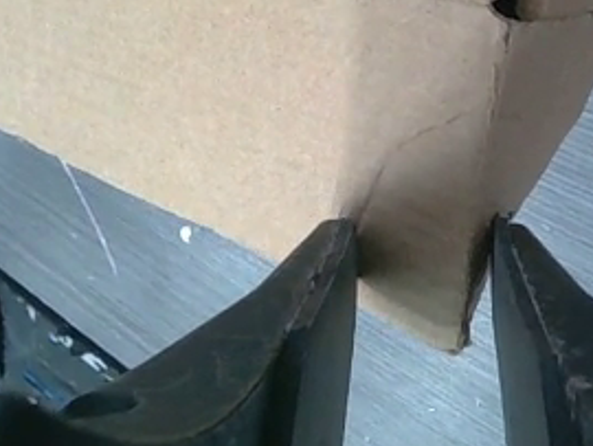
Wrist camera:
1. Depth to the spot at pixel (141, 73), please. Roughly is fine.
~7 inches.
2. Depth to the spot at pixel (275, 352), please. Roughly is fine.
~4 inches.
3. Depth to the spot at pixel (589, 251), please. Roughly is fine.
~9 inches.
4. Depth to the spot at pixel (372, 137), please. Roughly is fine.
~5 inches.
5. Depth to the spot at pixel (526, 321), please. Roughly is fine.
~4 inches.
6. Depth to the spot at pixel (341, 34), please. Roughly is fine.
~5 inches.
